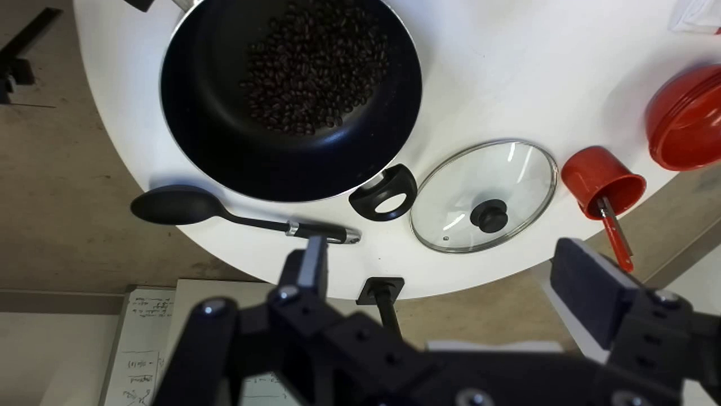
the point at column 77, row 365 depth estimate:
169.5 centimeters.
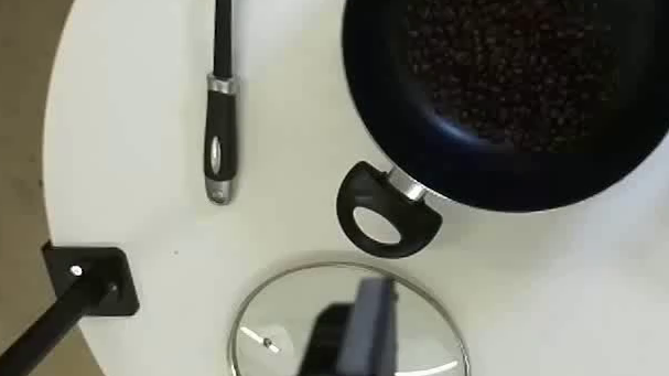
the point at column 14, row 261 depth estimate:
189.7 centimeters.
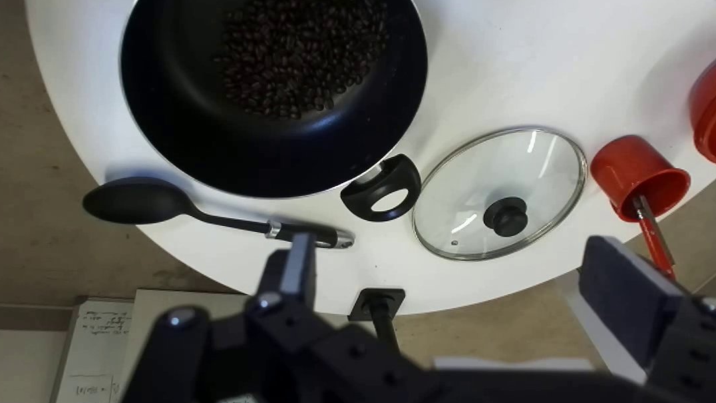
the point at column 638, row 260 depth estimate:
13.9 centimeters.
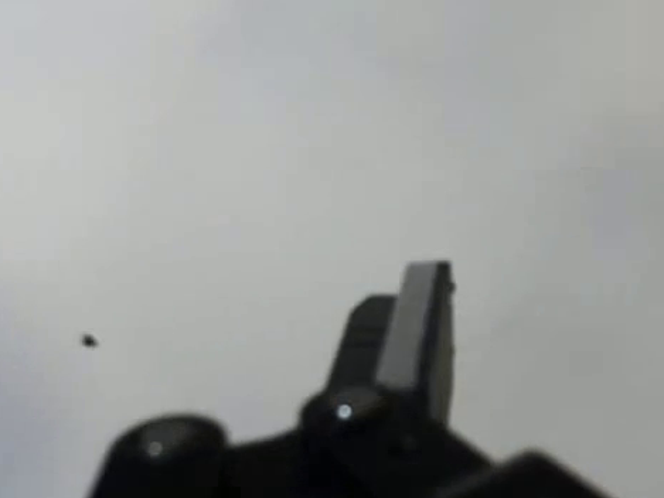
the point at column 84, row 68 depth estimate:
23.9 centimeters.
